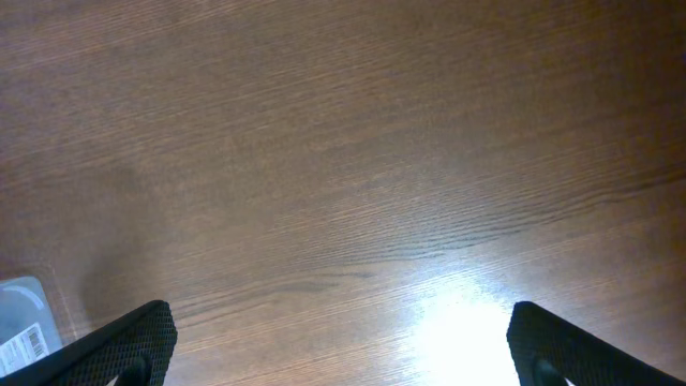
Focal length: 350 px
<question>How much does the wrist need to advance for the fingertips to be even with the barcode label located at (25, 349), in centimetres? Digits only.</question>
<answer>14</answer>
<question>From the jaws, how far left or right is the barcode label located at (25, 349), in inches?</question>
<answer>left 11</answer>
